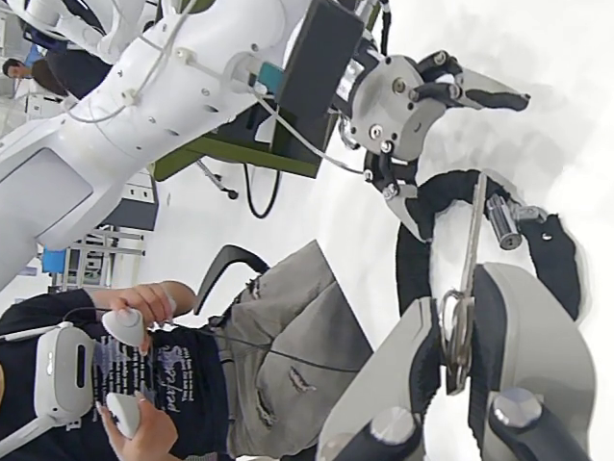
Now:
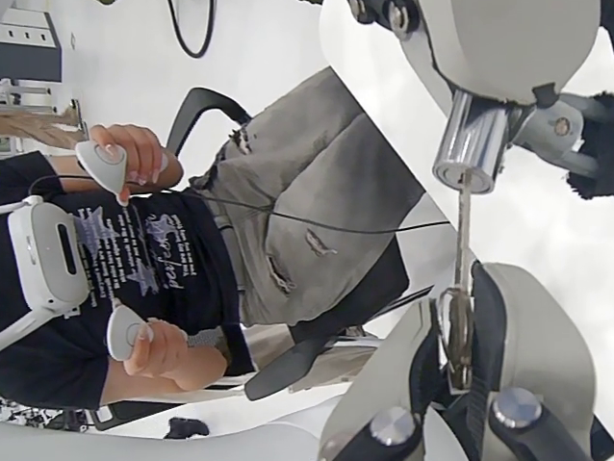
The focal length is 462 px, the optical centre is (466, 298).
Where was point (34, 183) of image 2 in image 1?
[70, 312]
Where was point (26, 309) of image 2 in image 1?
[33, 416]
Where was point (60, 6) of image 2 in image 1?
hidden
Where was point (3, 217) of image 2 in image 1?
[36, 337]
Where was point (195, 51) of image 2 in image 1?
[260, 213]
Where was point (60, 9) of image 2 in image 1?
hidden
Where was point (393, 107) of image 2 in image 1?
[350, 265]
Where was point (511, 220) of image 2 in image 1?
hidden
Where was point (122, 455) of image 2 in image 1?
out of view
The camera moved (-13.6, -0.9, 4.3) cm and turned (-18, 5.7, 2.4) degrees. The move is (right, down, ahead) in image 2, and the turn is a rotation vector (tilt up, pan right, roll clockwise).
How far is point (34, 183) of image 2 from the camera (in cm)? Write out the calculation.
Same point in image 1: (70, 312)
Lens distortion: too large to triangulate
Estimated depth ≈ 66.4 cm
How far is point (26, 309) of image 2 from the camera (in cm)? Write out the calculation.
Same point in image 1: (33, 416)
Lens distortion: too large to triangulate
Estimated depth ≈ 61.9 cm
